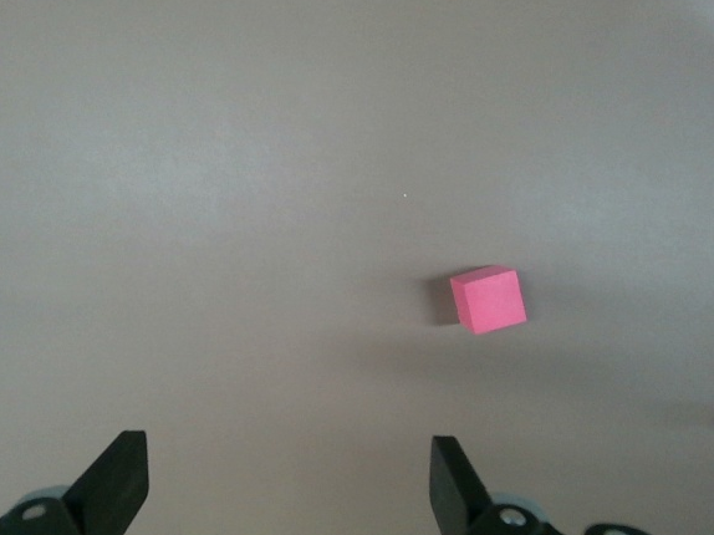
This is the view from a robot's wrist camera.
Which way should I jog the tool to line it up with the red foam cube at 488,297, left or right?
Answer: right
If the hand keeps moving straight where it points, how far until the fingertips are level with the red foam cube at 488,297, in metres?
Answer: 0.367 m
